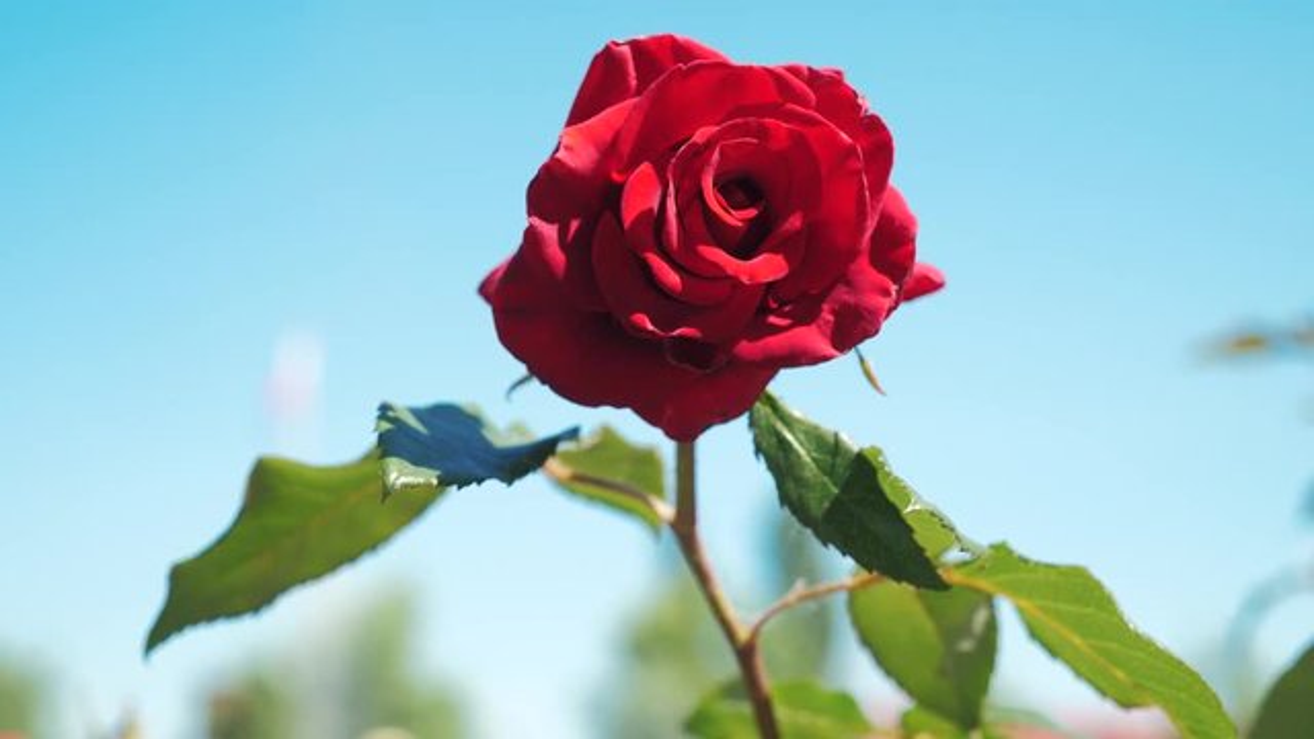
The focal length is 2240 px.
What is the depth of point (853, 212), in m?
0.423
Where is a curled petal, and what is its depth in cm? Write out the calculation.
Pixel: (633, 70)
Edge pixels: (571, 105), (697, 42)
Size in pixels = sqrt((697 - 571)**2 + (105 - 42)**2) = 141 px
Physical size ~ 2.7 cm
Depth = focal length * physical size / size in pixels = 2240 * 2.7 / 141 = 42.9 cm
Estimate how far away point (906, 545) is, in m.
0.438
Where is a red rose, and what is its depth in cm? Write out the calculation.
Pixel: (703, 237)
Edge pixels: (501, 339), (887, 138)
Size in pixels = sqrt((887 - 501)**2 + (339 - 138)**2) = 435 px
Physical size ~ 8.2 cm
Depth = focal length * physical size / size in pixels = 2240 * 8.2 / 435 = 42.2 cm
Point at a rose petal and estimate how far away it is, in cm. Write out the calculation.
Pixel: (610, 358)
Edge pixels: (481, 290), (738, 415)
Size in pixels = sqrt((738 - 481)**2 + (415 - 290)**2) = 286 px
Physical size ~ 5.4 cm
Depth = focal length * physical size / size in pixels = 2240 * 5.4 / 286 = 42.3 cm
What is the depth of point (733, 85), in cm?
42.6
